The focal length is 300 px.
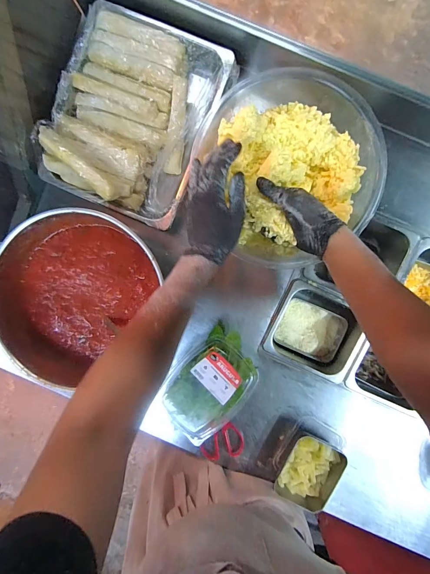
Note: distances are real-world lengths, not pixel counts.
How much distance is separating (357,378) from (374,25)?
1464 mm

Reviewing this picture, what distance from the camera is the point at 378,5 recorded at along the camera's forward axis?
1239 mm

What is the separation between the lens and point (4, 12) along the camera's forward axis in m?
0.40

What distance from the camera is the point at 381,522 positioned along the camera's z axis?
0.65 meters

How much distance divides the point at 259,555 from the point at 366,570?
1.13m

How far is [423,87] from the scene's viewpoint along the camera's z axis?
1.23 meters

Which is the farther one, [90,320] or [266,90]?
[90,320]

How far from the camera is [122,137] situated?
0.53m

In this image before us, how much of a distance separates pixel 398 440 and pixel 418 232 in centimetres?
46.5

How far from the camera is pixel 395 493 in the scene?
65.4cm

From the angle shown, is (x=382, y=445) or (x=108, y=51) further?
(x=382, y=445)

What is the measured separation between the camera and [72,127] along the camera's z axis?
1.696ft

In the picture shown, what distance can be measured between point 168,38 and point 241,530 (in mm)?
739

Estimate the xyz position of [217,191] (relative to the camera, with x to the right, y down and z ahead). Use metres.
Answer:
(0.004, -0.127, 0.403)

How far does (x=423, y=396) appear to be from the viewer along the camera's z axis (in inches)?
14.23

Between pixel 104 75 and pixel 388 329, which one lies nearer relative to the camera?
pixel 388 329

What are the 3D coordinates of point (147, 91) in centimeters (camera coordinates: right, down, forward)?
(-11.5, -33.4, 52.0)

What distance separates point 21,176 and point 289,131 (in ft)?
1.57

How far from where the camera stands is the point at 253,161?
20.67 inches

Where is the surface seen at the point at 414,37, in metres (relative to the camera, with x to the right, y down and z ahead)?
(0.807, -1.007, 1.232)

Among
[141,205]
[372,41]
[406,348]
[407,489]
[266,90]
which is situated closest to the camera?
[406,348]

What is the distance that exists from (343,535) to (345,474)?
735mm

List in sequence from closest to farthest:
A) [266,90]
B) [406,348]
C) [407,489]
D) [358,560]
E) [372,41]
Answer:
1. [406,348]
2. [266,90]
3. [407,489]
4. [358,560]
5. [372,41]
